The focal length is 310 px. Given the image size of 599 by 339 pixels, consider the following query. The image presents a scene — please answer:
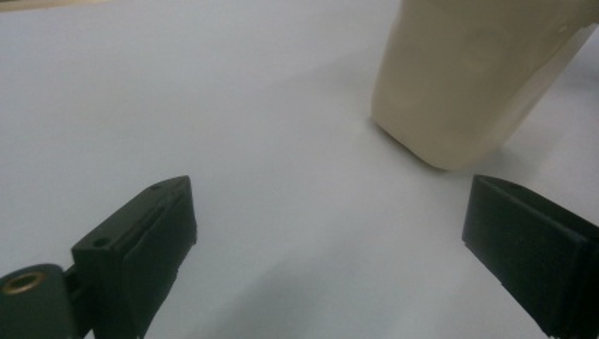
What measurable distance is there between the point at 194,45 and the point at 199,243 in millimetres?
210

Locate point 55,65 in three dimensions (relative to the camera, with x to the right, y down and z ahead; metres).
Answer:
(-0.196, -0.084, 0.245)

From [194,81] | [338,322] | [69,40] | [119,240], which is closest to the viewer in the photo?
[119,240]

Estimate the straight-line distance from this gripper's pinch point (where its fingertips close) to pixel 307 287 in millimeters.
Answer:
56

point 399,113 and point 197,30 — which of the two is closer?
point 399,113

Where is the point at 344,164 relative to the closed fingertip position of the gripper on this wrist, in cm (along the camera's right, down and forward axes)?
(1.9, -1.1, 8.5)

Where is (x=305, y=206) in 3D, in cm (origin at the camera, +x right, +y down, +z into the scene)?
(0.3, 2.1, 17.3)

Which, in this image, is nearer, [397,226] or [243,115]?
[397,226]

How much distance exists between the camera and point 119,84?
236mm

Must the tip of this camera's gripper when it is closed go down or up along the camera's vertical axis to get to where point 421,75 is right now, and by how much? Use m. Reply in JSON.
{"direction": "up", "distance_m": 0.060}

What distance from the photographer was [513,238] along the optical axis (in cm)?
7.0

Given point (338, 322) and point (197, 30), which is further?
point (197, 30)

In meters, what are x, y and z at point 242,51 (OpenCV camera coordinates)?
(-0.054, -0.112, 0.289)

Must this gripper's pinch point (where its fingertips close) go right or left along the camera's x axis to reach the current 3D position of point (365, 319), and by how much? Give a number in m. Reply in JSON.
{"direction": "right", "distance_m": 0.019}

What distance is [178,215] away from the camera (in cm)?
8.2

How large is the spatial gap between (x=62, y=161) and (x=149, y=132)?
50 mm

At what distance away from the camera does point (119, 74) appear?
9.64 inches

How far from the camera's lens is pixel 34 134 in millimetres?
192

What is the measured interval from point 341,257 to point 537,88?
0.466 ft

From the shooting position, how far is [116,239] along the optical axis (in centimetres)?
6.0

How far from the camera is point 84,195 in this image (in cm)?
16.5

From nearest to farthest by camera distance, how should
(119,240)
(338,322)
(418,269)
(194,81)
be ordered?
(119,240) < (338,322) < (418,269) < (194,81)

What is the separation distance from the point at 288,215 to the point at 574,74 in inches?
13.91

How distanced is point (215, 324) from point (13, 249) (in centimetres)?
10.3

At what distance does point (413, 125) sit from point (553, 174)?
0.11m

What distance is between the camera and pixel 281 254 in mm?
152

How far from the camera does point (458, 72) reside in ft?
0.50
